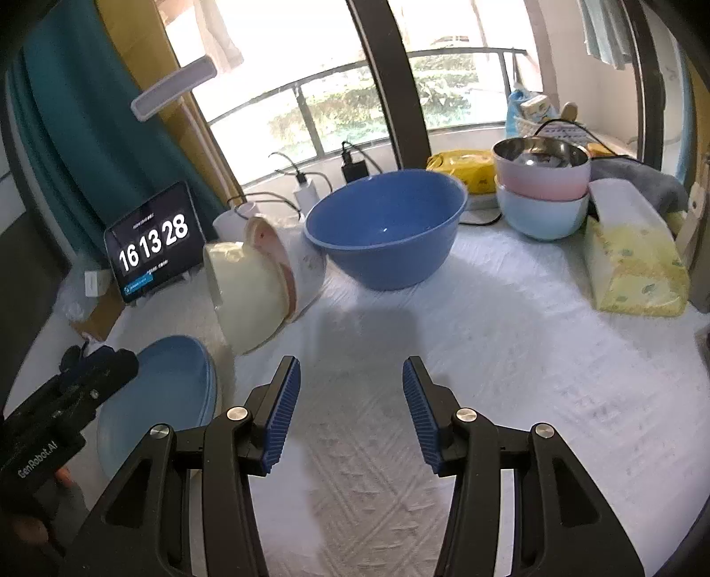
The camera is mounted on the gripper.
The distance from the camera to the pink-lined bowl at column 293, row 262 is 0.238 meters.
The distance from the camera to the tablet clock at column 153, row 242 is 0.435 meters.
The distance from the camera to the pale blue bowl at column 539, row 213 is 0.220 meters.
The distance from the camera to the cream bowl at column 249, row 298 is 0.223 meters.
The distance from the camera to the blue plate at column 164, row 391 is 0.259 meters.
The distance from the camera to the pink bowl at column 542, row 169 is 0.188 meters.
